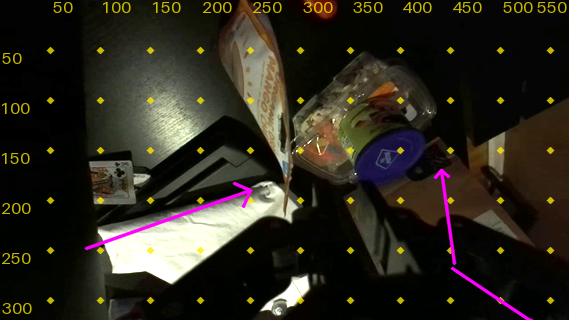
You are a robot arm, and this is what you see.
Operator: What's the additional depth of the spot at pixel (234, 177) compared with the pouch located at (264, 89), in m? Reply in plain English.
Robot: The spot at pixel (234, 177) sits 0.225 metres further back.
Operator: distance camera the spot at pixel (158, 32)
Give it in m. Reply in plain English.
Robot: About 0.344 metres from the camera.
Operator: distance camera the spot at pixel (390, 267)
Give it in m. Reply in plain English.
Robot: Roughly 0.129 metres.
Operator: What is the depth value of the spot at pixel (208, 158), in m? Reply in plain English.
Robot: Around 0.455 metres.
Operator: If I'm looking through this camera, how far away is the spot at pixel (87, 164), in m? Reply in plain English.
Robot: The spot at pixel (87, 164) sits about 0.362 metres away.
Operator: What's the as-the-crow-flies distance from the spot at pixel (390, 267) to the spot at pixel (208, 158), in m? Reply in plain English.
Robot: I'd say 0.363 metres.
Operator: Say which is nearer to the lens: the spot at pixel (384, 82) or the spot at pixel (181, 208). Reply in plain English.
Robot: The spot at pixel (384, 82) is closer to the camera.
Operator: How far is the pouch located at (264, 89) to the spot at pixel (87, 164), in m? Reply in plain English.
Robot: Straight line: 0.231 metres.
